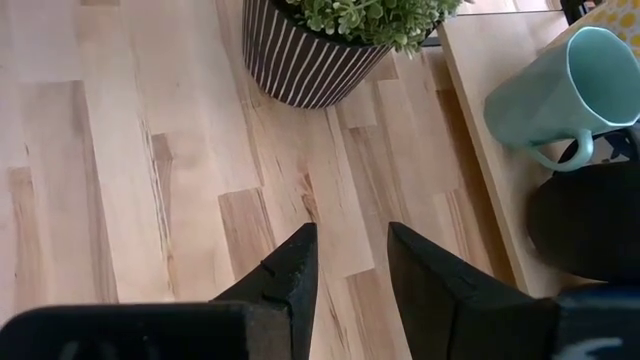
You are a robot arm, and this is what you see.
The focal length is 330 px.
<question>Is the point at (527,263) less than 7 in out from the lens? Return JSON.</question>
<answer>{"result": false}</answer>
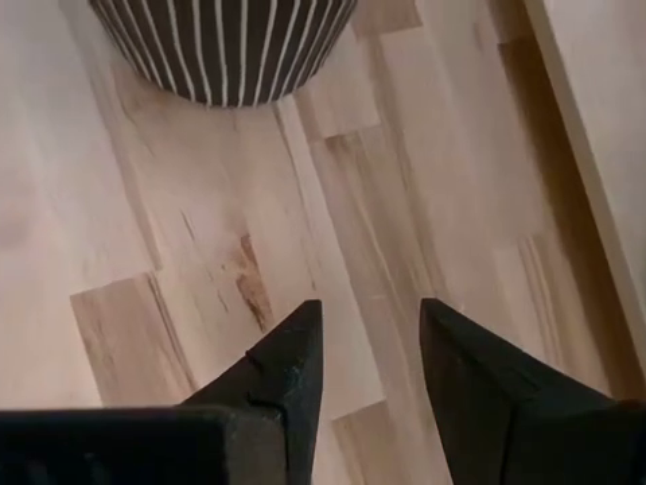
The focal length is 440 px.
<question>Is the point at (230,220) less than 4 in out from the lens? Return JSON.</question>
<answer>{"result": false}</answer>
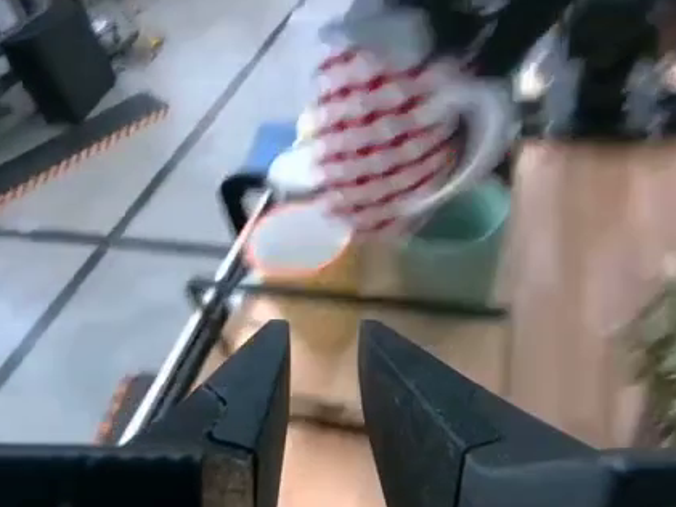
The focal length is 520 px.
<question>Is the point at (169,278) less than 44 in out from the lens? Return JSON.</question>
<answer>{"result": false}</answer>
